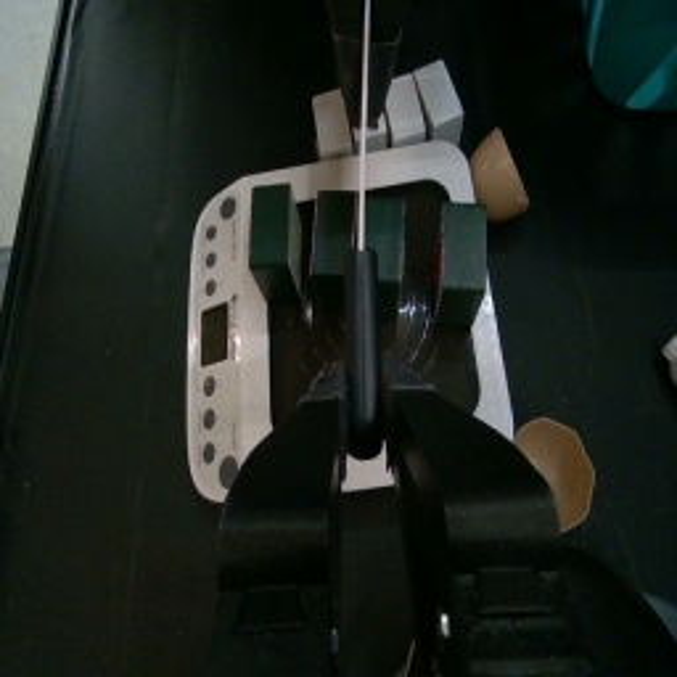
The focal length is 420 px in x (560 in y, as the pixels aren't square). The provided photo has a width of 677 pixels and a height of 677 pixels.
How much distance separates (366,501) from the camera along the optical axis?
0.240 m

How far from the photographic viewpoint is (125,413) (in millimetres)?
272

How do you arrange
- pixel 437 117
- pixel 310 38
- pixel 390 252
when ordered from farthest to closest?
pixel 310 38 → pixel 437 117 → pixel 390 252

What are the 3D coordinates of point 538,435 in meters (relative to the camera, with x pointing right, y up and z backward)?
(0.112, -0.040, -0.232)

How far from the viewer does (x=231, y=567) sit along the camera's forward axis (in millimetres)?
72

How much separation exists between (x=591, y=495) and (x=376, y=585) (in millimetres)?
119

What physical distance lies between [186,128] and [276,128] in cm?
7.5

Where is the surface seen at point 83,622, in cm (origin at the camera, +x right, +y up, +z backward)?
(-14.9, -12.4, -24.0)

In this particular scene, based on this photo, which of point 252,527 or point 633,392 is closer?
point 252,527

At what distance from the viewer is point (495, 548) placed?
72 millimetres

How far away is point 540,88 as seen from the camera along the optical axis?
30.5cm

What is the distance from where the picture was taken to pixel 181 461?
0.851 feet

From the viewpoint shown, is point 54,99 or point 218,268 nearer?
point 218,268

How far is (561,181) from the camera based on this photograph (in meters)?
0.282

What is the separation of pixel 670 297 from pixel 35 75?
50.4 cm

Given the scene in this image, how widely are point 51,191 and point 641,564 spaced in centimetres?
44.2

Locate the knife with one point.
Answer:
(353, 297)

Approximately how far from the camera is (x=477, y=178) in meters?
0.266
